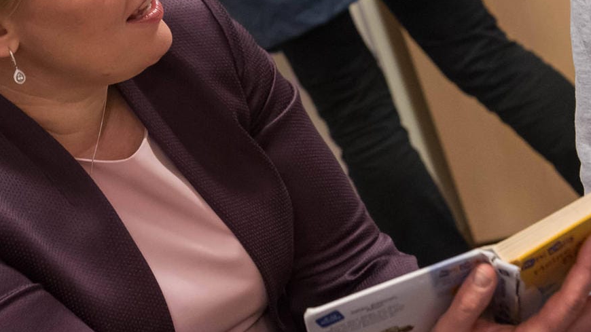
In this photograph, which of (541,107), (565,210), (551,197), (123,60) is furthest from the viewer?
(551,197)

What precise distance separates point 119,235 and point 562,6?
118cm

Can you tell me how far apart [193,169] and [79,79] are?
154mm

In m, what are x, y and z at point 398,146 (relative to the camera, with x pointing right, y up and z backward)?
(0.19, 0.04, -1.74)

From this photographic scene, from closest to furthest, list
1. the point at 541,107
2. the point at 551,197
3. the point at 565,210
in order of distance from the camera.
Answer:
the point at 565,210, the point at 541,107, the point at 551,197

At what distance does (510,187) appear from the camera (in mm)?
2110

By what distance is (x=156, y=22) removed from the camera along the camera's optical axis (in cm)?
98

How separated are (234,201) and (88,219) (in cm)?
17

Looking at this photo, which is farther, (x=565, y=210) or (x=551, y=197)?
(x=551, y=197)

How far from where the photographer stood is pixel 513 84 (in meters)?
1.58

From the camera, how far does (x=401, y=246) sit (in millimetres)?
1782

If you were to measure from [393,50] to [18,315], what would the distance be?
135cm

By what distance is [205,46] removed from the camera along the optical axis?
1.08 metres

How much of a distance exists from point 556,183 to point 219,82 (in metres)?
1.16

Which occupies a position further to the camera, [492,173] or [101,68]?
[492,173]

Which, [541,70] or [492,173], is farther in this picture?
[492,173]

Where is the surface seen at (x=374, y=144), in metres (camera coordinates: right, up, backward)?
(0.14, 0.04, -1.75)

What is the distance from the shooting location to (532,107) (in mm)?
1583

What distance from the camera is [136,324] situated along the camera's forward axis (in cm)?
97

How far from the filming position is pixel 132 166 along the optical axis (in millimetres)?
1027

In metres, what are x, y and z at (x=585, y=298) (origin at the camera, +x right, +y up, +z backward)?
(0.23, -0.10, -0.75)

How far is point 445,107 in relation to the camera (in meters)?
2.10

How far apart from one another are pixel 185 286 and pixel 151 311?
2.3 inches
